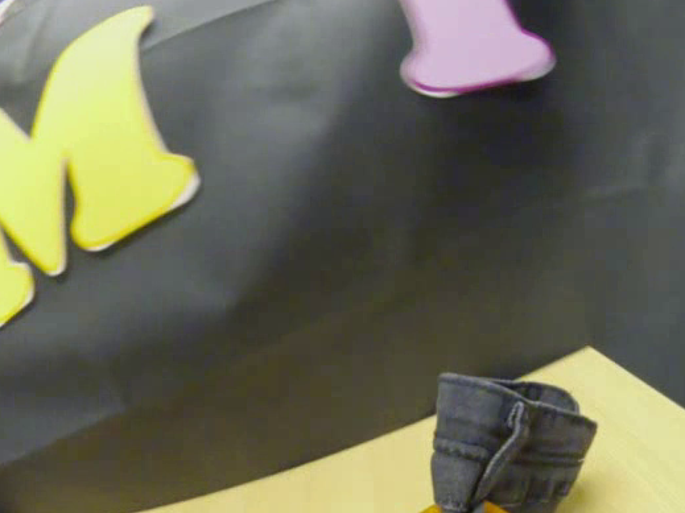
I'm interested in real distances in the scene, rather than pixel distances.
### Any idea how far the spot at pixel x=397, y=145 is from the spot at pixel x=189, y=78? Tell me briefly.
That's roughly 22.6 centimeters.

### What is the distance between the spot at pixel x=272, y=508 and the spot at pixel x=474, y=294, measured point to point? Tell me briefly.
I get 35.2 centimeters.

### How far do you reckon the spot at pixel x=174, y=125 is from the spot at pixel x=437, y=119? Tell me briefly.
roughly 24.9 centimeters

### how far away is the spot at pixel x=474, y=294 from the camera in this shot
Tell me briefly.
Roughly 42.8 centimeters.

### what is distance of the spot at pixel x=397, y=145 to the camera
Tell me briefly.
37.8 centimeters.

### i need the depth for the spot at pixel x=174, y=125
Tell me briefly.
I'd say 37.6 centimeters.

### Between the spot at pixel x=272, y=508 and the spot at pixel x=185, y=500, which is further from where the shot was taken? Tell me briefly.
The spot at pixel x=185, y=500 is further away.

